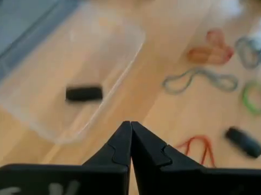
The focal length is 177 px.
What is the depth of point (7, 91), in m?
0.289
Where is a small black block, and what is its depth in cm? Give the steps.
Pixel: (84, 93)
Edge pixels: (65, 94), (102, 91)
Span in the image = sqrt((102 - 65)**2 + (94 - 91)**2) = 37 px
Real span ~ 6.0 cm
Depth = focal length * real span / span in the image = 177 * 6.0 / 37 = 28.7 cm
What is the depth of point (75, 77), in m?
0.305
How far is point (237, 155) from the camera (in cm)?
27.1
